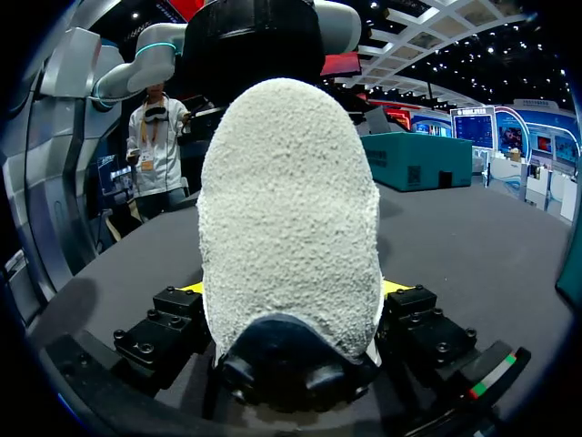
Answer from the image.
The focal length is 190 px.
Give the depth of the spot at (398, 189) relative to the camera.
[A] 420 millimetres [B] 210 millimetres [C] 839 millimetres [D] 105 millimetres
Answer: A
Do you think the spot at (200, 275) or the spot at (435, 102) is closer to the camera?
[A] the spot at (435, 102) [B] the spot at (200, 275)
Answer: B
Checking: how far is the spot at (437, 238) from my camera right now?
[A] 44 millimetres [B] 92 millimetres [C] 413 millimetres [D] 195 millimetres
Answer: D
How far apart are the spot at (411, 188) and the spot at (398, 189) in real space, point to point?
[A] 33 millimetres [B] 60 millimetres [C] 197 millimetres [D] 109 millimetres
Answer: A
